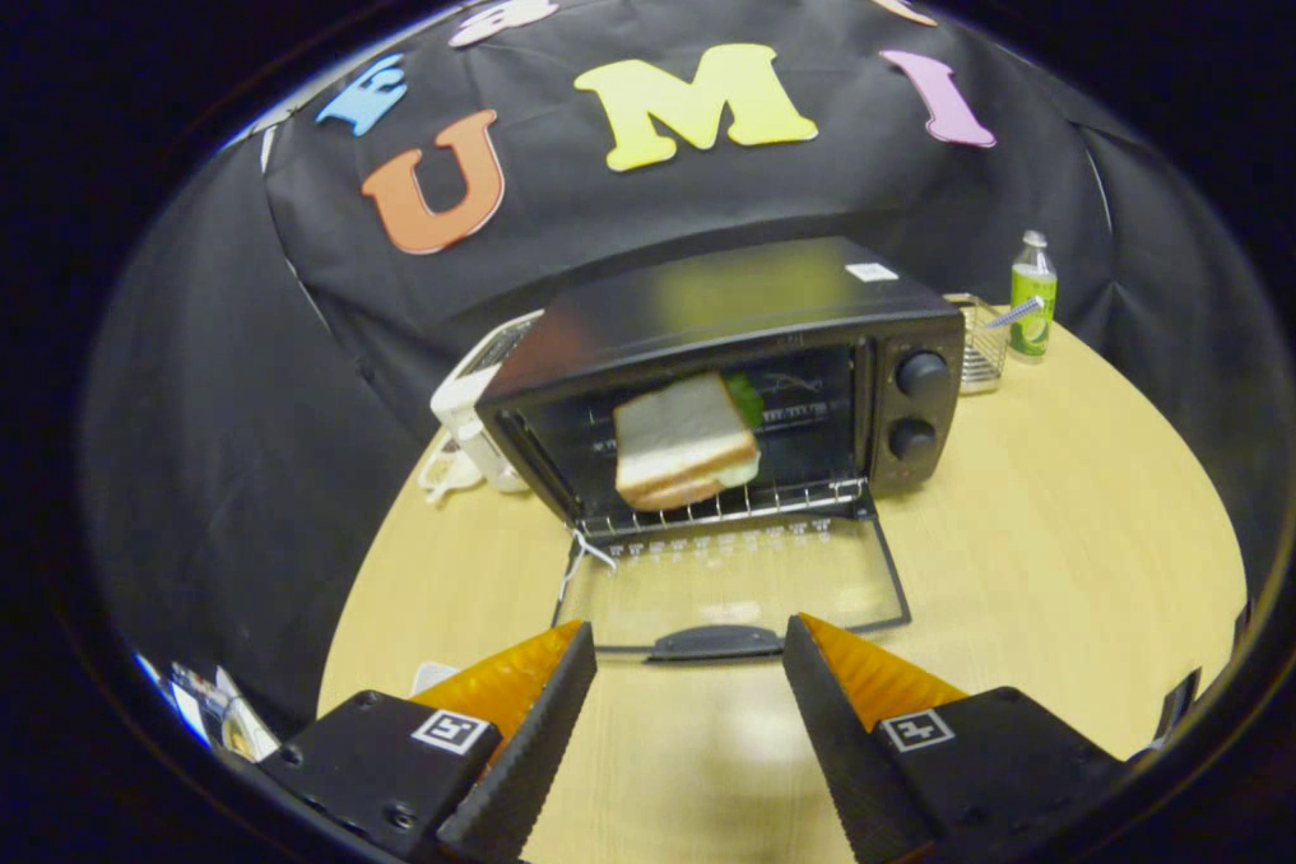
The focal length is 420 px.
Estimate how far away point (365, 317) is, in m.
0.609
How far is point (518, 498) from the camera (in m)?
0.465
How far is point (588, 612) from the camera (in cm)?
32.4
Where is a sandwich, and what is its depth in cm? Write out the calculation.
Position in the image: (682, 442)
Endpoints: (615, 469), (744, 420)
Apparent size = sqrt((744 - 615)^2 + (469 - 420)^2) = 138 px
Actual size ≈ 9.6 cm
Distance = focal length * actual size / apparent size = 420 * 9.6 / 138 = 29.2 cm
